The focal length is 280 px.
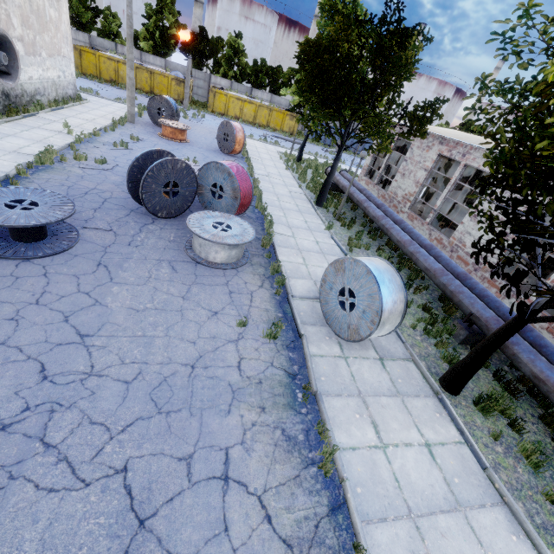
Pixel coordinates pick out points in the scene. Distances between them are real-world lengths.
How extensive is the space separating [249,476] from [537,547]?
471cm

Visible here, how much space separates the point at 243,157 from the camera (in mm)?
20016

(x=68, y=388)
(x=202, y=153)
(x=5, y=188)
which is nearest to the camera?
(x=68, y=388)

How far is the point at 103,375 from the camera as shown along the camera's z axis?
4.75 m

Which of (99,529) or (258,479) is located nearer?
(99,529)

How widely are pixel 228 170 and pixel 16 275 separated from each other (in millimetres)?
6530

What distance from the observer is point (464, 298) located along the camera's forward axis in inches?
331

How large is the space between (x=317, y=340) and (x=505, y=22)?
6171mm

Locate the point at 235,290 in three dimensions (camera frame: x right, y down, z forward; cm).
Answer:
(-115, 37, 757)

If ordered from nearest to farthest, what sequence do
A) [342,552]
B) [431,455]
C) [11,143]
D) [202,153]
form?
[342,552] < [431,455] < [11,143] < [202,153]

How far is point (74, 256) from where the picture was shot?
6.92 m

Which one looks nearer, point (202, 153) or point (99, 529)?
point (99, 529)

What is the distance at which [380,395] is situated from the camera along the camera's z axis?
6023mm

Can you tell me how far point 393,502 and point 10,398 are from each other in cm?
605

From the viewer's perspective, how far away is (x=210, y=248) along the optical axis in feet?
26.3

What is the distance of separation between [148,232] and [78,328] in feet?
13.6

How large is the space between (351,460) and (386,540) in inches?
40.6

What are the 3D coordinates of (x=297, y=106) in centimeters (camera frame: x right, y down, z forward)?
(155, -1299, 2105)

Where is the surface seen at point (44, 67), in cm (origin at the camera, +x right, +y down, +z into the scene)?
(-1371, -1239, 1634)

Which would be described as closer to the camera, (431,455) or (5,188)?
(431,455)

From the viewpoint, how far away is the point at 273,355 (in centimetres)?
611

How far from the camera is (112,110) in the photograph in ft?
68.6

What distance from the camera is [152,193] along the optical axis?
8.81 m
